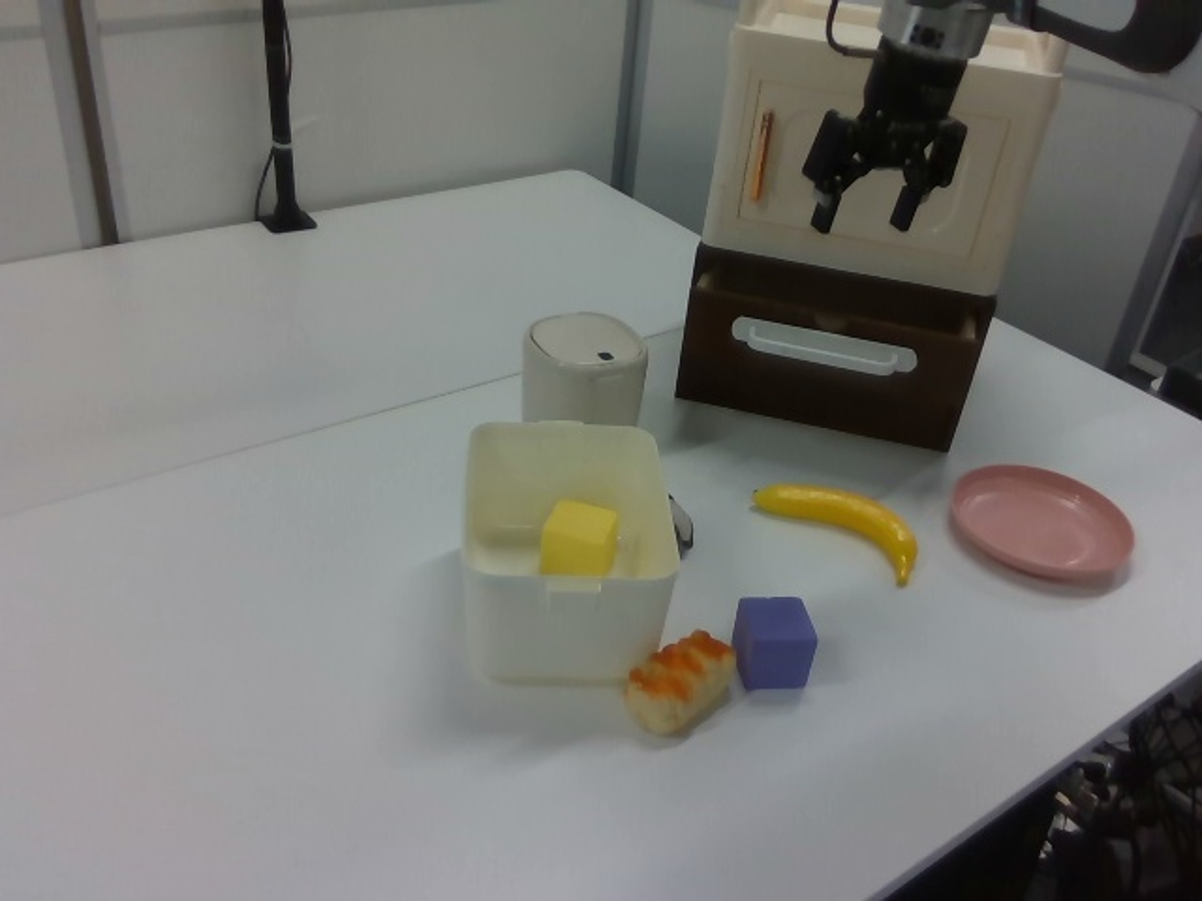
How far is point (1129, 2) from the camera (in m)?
0.667
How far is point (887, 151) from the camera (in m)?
0.981
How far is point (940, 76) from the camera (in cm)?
93.3
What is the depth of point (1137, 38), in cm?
66.8
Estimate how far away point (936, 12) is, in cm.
89.8
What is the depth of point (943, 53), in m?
0.915
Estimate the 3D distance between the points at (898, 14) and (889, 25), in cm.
1.3
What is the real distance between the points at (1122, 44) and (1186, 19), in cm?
3.7
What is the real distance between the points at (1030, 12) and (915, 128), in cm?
26.9
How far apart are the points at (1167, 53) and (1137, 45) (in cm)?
1.8
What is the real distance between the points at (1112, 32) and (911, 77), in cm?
26.6
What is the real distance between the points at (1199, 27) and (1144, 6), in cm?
3.2
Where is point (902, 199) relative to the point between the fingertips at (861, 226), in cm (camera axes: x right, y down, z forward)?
4.0, -2.6, 1.0
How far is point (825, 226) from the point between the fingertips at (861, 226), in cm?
5.0
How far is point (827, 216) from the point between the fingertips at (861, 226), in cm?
5.1
